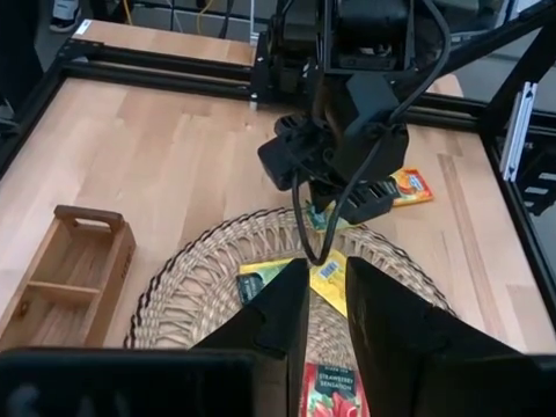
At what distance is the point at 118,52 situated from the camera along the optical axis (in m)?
0.642

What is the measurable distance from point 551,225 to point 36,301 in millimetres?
1962

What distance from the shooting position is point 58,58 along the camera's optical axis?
2.002 ft

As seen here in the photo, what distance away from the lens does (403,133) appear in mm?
309

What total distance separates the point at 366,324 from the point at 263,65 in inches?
25.05

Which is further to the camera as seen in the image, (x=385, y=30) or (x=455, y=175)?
(x=455, y=175)

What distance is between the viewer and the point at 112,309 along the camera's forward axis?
397 millimetres

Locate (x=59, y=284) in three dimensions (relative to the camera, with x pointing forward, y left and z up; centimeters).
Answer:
(39.8, 23.2, -8.1)

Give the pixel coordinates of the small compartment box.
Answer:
[65,277]

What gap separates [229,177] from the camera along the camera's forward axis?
0.533 m

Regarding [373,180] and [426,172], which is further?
[426,172]

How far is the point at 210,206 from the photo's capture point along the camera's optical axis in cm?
50.0

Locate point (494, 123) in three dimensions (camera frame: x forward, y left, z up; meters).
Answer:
(0.639, -0.372, 0.147)

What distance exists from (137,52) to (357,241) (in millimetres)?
493

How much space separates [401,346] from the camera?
6.1cm

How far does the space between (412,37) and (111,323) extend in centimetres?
39.8

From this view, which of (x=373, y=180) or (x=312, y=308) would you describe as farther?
(x=312, y=308)

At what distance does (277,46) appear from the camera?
0.562 metres
